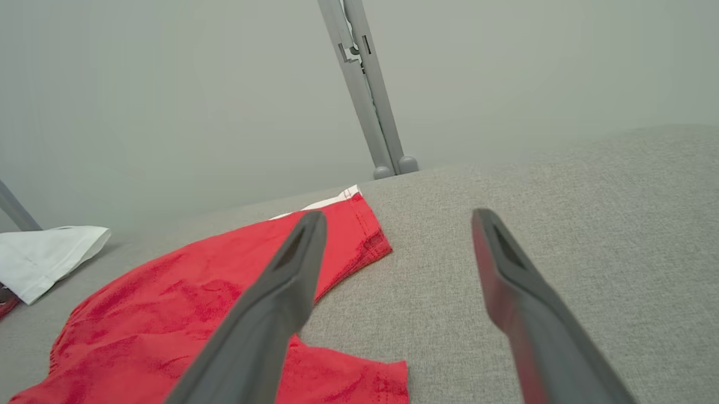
Operator: How far away from the viewer does the surface at (694,368) sit, in inches? Digits only.
Robot: 6.7
Operator: Which is closer to where the photo was taken from, the surface at (427,301) or the surface at (58,322)?
Robot: surface at (427,301)
Operator: What distance is the surface at (91,42) from the camera at, in inches? Digits only.
Robot: 28.8
Operator: How far back is the surface at (120,262) relative to the surface at (678,182), as seen by the camera, in inches? Digits only.
Robot: 7.5
Operator: I want to know how far the surface at (311,223) is from the camera. Measure in inches. Digits only.
Robot: 3.9
